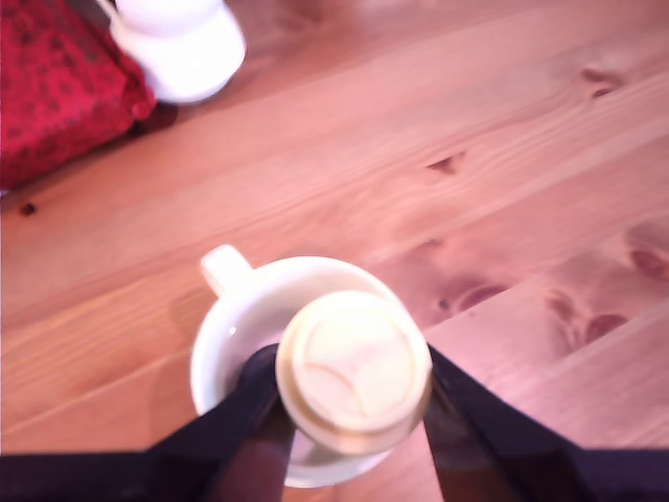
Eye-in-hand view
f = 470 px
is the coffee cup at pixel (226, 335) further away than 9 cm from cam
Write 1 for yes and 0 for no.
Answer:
1
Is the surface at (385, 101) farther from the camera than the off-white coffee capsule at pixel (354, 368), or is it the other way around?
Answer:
surface at (385, 101)
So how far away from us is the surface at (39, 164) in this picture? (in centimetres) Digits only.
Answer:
26.5
